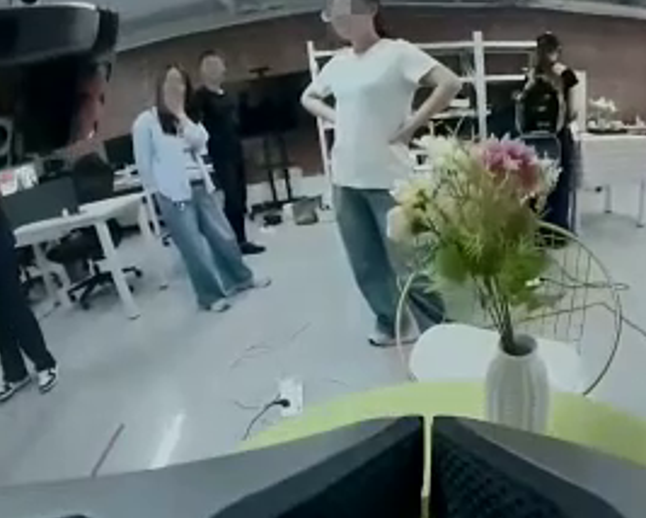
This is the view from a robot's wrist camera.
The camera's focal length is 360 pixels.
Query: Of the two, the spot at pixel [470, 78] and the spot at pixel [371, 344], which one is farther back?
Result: The spot at pixel [470, 78]
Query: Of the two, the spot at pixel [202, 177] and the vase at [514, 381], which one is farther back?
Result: The spot at pixel [202, 177]
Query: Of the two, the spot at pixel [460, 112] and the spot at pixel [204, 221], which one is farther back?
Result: The spot at pixel [460, 112]
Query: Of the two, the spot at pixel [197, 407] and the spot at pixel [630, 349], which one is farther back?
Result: The spot at pixel [197, 407]
